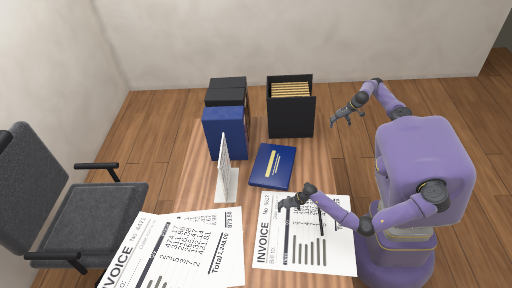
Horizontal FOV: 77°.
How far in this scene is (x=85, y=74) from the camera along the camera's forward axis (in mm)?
3110

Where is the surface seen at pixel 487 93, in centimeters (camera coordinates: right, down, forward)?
(251.1, -54.8, 348.9)

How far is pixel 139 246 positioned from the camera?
1695mm

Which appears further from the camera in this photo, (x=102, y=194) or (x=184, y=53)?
(x=184, y=53)

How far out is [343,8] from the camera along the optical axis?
319.8cm

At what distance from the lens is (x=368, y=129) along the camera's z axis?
3.239 meters

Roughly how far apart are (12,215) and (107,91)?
80.01 inches

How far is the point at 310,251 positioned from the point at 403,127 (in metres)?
0.768

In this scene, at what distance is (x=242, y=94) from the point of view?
1930 mm

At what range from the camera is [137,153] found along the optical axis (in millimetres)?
3241

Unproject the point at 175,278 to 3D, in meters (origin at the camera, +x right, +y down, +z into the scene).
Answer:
(-0.391, 0.653, 1.562)

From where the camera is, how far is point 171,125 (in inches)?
137.84

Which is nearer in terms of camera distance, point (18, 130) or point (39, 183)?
point (18, 130)

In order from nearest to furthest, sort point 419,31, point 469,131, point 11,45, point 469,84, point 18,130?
point 18,130 < point 11,45 < point 469,131 < point 419,31 < point 469,84

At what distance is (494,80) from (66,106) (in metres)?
4.449

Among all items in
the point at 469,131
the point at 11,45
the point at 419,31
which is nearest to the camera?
the point at 11,45

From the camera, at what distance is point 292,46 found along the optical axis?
351.1cm

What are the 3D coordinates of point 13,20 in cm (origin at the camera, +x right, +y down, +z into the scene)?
(-171.6, -87.4, 227.6)

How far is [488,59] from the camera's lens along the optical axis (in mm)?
3925

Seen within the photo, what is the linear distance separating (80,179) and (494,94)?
4.317m

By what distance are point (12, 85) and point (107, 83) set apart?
1.283 metres

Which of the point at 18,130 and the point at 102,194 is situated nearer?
the point at 18,130

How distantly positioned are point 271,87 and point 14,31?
73.58 inches
